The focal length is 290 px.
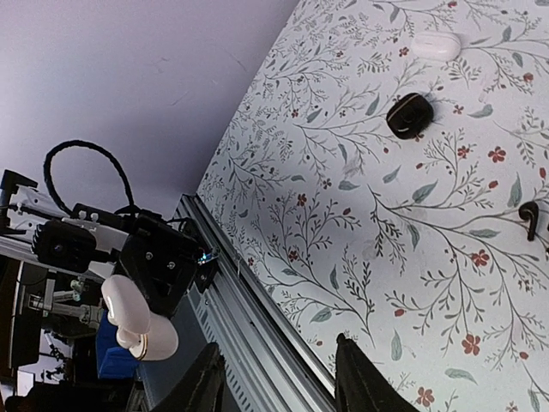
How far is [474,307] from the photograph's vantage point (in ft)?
0.643

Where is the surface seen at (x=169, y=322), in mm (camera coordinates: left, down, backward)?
(70, 78, -175)

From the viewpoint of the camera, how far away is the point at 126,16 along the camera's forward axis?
50.9cm

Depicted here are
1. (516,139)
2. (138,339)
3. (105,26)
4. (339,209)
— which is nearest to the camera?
(138,339)

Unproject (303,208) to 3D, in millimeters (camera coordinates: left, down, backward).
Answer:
(-37, 5, -395)

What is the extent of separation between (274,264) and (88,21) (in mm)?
645

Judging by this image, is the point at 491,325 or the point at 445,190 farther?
the point at 445,190

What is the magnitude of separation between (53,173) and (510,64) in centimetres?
86.0

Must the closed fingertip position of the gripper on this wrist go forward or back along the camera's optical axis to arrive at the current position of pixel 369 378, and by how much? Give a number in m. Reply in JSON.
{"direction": "back", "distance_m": 0.027}

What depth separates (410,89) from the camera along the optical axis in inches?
12.16

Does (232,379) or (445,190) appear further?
(232,379)

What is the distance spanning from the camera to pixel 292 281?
369 mm

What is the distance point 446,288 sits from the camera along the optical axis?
221 millimetres

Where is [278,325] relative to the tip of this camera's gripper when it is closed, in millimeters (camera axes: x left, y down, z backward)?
(-2, 107, -271)

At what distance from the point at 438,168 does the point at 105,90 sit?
26.33 inches

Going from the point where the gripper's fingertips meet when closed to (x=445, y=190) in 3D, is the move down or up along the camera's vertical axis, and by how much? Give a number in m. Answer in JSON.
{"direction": "up", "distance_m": 0.066}

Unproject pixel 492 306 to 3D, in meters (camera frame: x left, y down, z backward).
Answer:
(-0.178, 0.084, -0.184)

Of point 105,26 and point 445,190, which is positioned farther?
point 105,26

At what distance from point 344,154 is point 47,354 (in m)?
4.153

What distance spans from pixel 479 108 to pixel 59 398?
3.551 metres

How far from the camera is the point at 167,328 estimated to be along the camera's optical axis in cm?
16.6

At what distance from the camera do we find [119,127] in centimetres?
61.3

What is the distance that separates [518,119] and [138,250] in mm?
358

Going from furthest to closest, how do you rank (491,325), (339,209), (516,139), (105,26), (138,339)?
(105,26)
(339,209)
(516,139)
(491,325)
(138,339)

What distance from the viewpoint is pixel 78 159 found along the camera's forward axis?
588 mm

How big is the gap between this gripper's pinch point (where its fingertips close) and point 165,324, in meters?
0.107

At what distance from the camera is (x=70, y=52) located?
1.576 ft
